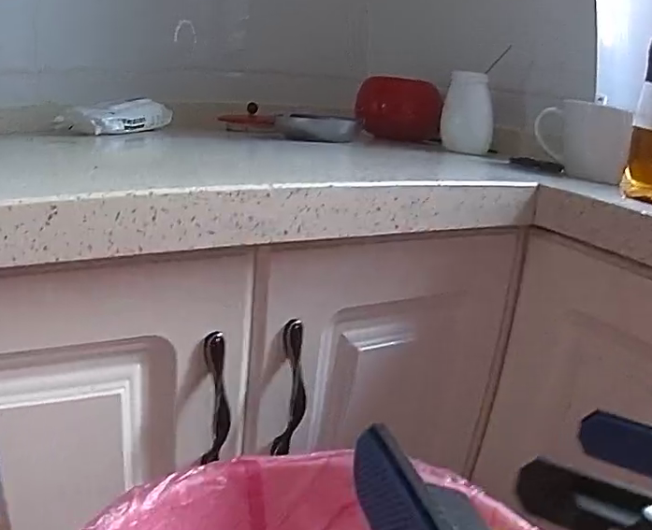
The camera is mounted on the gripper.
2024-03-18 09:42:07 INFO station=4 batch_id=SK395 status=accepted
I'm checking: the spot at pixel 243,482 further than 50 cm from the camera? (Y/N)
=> N
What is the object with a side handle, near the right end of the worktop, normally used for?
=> Holding drinks
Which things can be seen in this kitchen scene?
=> A speckled counter with a white packet, a shallow metal dish, a red rounded object, a white jar, a mug and a bottle of amber liquid, above cabinets with dark handles and a pink plastic bag.
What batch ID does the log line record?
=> SK395
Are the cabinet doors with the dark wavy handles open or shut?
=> Shut
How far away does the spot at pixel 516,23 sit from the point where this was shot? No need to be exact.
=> 78 cm
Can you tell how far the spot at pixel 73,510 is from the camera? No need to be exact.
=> 38 cm
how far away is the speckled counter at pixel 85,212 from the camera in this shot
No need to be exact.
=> 30 cm
